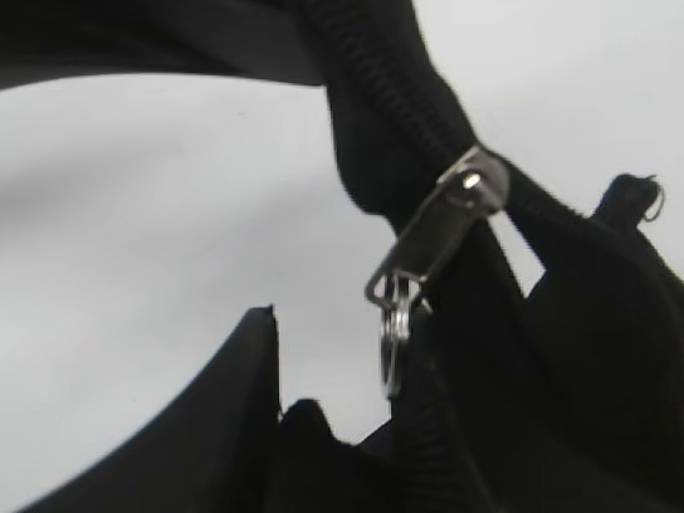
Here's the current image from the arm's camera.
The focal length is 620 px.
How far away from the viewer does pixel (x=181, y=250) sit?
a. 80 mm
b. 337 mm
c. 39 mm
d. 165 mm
b.
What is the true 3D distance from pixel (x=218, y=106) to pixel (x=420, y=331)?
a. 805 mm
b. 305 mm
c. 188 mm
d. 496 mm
b.
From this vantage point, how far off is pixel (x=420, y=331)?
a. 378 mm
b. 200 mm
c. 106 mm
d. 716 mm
c.
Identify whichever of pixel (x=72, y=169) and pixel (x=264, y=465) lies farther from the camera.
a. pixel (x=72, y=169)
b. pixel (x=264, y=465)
a.
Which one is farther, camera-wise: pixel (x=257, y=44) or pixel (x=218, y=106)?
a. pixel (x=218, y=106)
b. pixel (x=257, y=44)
a.
